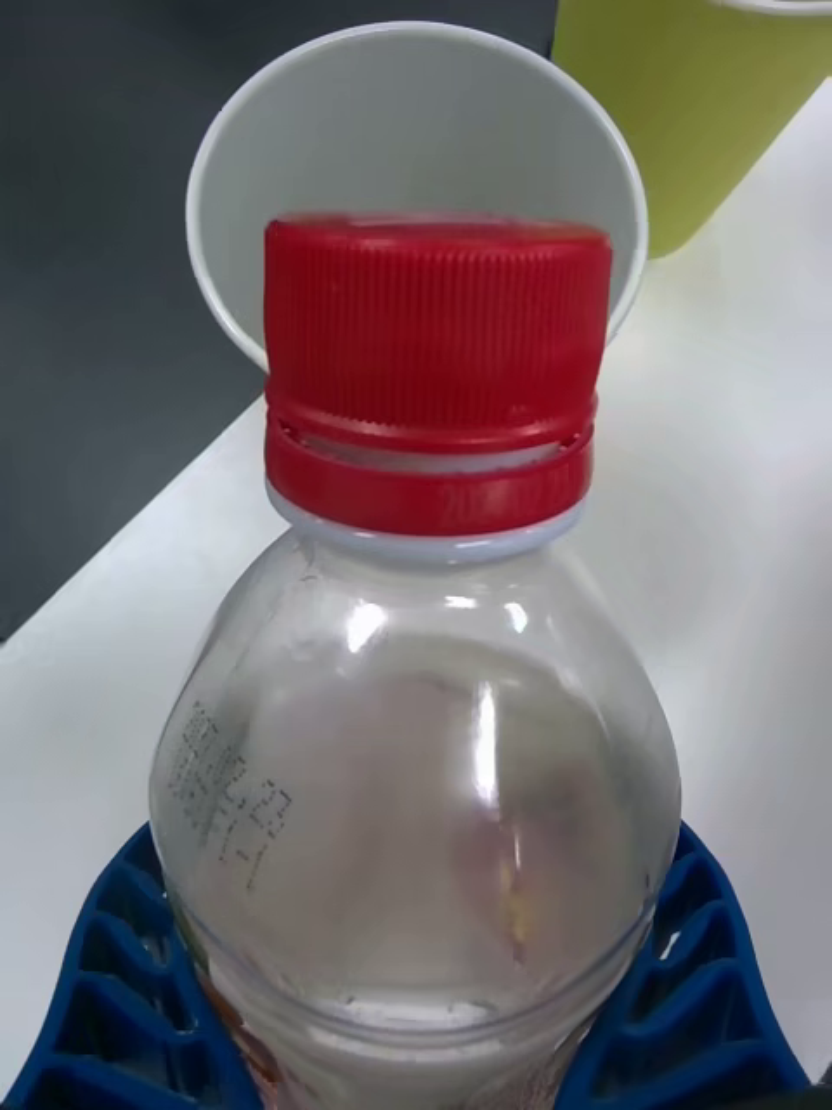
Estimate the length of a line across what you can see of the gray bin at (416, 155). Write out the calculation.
True size ≈ 20.7 cm
Edge pixels: (185, 209), (636, 170)
Size in the image = sqrt((636 - 185)^2 + (209 - 170)^2) = 453 px
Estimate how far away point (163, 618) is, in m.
0.483
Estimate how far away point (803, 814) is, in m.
0.474
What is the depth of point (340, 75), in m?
0.336
